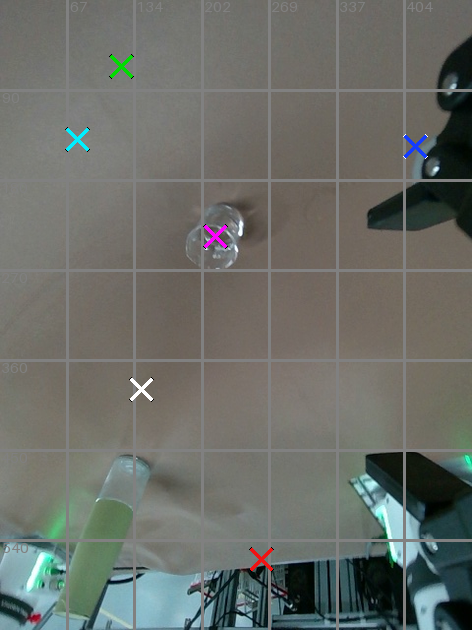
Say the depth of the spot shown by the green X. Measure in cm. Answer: 33.0 cm
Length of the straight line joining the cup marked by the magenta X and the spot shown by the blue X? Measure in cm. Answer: 20.7 cm
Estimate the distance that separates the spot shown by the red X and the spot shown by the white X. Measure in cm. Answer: 56.3 cm
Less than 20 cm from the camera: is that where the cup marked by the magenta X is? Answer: No
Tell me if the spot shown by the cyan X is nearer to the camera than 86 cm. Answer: Yes
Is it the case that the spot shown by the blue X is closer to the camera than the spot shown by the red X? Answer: Yes
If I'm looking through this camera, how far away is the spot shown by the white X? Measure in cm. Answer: 57.8 cm
